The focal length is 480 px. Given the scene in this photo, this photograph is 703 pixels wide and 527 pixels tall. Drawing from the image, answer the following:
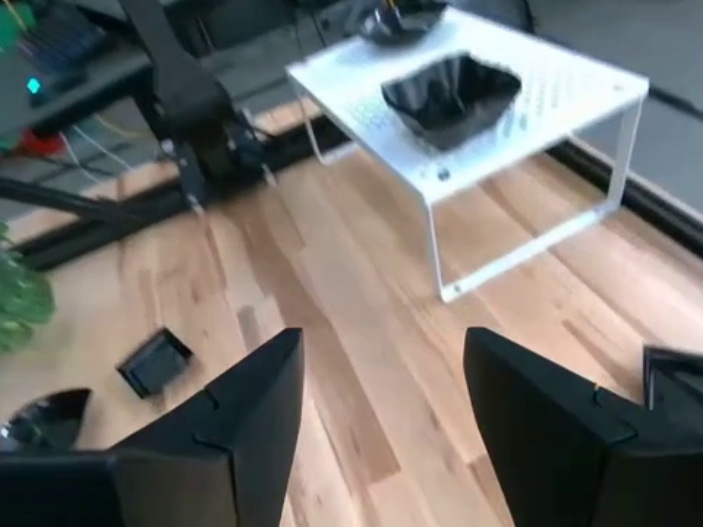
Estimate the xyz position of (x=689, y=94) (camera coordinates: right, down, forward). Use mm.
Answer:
(1411, -708, 1979)

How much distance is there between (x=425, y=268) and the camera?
0.49 m

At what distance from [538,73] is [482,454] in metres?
0.34

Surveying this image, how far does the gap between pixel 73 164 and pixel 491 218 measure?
2906 mm

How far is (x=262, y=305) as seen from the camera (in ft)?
1.68

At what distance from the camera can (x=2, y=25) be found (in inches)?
108.64

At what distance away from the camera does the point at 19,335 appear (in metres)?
0.49

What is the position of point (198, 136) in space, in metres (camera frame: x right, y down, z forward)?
(-0.198, -0.164, 0.610)

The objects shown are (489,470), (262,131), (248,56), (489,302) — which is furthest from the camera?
(248,56)

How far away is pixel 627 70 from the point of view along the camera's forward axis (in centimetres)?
220.0

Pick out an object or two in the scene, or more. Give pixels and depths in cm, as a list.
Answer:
- plate (696,384): 34.1 cm

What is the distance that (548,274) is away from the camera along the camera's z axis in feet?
1.48

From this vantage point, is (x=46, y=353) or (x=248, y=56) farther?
(x=248, y=56)

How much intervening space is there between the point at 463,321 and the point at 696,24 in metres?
2.76

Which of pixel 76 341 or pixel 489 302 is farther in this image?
pixel 76 341

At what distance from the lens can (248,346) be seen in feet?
1.56

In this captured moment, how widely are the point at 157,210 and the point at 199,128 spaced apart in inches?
5.47

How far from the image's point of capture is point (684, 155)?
1.74 meters
